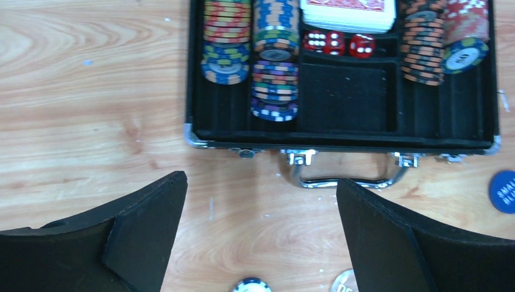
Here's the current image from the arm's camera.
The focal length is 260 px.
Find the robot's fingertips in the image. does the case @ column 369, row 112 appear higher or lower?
In the image, the case @ column 369, row 112 appears higher than the robot's fingertips.
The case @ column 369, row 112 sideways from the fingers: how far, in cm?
Should be 10.7 centimeters to the right.
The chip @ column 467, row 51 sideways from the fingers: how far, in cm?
Should be 19.6 centimeters to the right.
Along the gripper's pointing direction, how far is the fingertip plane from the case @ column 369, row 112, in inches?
That'd be 4.7 inches.
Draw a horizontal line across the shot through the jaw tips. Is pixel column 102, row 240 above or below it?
Pixel column 102, row 240 appears below the jaw tips in the shot.
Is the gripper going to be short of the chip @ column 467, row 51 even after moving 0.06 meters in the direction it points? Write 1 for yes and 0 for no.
1
